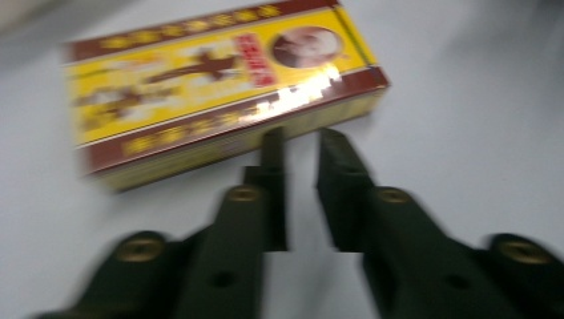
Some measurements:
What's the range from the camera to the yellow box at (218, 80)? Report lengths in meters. about 0.110 meters
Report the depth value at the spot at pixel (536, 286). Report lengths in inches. about 2.0 inches
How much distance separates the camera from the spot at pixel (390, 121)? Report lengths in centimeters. about 14.2 centimeters
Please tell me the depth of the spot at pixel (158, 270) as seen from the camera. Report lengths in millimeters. about 56 millimeters
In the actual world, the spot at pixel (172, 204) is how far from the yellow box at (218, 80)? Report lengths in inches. about 2.1 inches
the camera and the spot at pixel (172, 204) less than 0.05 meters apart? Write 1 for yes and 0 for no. 0
